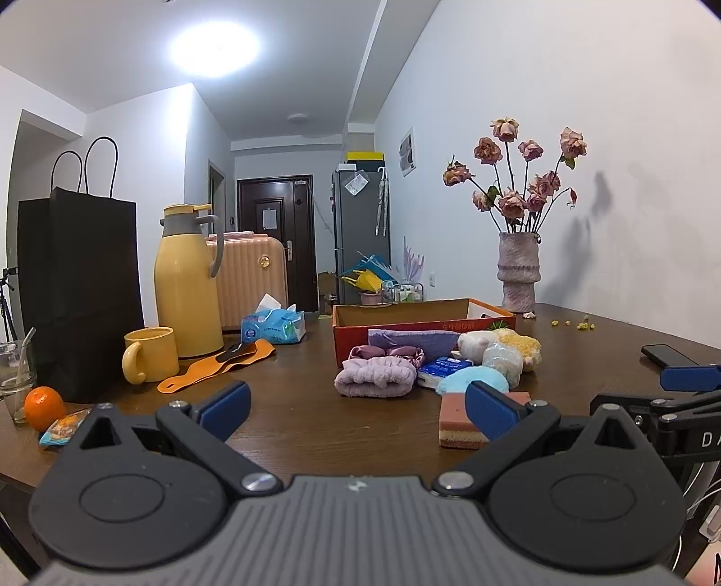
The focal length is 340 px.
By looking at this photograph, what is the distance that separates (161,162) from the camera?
250.8 centimetres

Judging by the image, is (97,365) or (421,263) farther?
(421,263)

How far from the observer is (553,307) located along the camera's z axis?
37.44 inches

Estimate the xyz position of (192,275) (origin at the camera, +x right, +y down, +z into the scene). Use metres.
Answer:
(-0.323, -0.049, 0.593)

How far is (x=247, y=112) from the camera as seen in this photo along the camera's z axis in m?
3.38

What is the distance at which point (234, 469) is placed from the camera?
6.3 cm

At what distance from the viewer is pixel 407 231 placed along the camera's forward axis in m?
2.80

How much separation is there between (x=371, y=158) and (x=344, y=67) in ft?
3.39

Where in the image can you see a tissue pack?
[444, 368]

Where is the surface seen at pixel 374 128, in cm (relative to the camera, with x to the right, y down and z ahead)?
(17.7, -207.7, 369.7)

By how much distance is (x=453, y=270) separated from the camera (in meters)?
1.91

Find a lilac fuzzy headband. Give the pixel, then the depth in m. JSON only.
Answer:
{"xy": [375, 377], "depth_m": 0.409}

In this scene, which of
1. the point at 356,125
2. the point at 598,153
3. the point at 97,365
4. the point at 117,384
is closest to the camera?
the point at 97,365

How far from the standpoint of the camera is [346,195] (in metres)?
3.28

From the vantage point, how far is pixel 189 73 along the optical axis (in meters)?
2.25

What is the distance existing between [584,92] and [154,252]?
3.16 metres

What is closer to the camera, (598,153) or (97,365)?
(97,365)

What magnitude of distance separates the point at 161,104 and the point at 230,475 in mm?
3572

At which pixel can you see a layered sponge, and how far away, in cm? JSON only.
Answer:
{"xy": [460, 426], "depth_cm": 28.8}

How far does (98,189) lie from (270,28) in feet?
7.15

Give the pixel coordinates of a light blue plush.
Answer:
[469,380]

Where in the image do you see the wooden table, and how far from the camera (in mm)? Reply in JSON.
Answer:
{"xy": [289, 419], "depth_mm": 368}

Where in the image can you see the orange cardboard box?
(424, 322)
